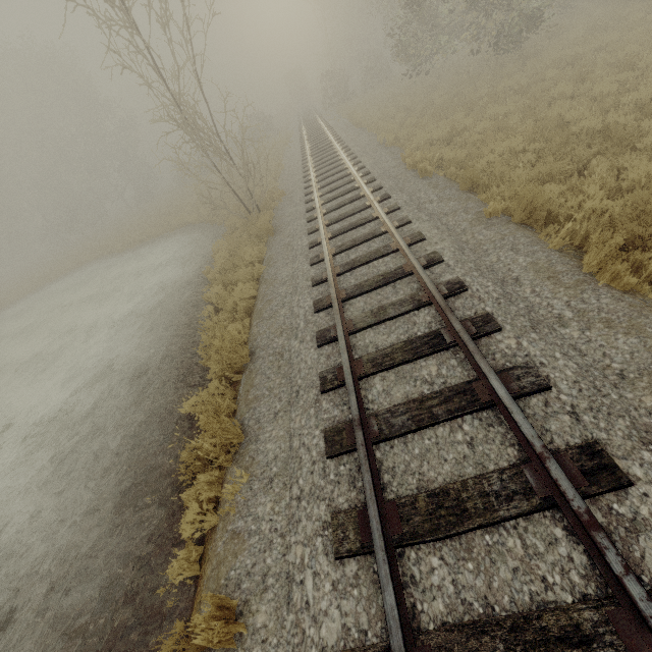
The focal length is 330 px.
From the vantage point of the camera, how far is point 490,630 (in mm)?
2238

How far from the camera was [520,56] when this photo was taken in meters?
15.2

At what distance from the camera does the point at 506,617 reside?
2.25 metres

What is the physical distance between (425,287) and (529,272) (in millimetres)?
1505

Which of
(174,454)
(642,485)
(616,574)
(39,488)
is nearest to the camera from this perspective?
(616,574)

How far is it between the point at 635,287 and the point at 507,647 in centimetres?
445

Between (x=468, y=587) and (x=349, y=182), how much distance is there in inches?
446

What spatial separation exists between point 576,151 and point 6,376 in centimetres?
2125

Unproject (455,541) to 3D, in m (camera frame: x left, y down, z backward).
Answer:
(-1.09, 1.80, -2.73)

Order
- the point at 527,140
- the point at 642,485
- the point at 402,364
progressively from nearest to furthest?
the point at 642,485
the point at 402,364
the point at 527,140

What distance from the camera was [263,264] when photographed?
1009 centimetres

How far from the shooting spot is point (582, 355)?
3615 mm

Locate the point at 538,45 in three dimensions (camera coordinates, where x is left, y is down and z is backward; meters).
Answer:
(-10.68, -14.11, -16.39)

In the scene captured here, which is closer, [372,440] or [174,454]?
[372,440]

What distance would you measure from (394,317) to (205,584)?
418 centimetres

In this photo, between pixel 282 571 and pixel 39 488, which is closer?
pixel 282 571

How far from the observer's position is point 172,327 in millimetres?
10328

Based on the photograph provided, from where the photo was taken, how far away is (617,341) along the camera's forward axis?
3568 mm

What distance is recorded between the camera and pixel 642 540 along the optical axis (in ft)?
7.54

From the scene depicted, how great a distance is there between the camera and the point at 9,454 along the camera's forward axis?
8695 mm

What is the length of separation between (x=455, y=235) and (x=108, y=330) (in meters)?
13.0

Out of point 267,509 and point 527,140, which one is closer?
point 267,509
